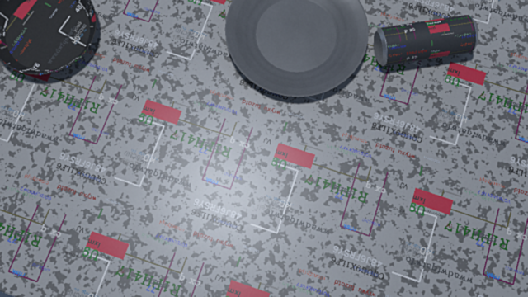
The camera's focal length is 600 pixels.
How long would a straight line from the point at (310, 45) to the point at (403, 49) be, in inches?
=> 5.1 in
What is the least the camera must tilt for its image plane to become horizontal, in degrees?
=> 15°
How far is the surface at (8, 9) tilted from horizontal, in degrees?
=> 52°
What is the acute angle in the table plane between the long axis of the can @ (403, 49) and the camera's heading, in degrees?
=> 78°
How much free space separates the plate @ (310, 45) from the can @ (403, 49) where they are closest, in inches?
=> 0.3 in
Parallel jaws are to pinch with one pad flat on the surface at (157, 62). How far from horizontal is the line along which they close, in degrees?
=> 90°
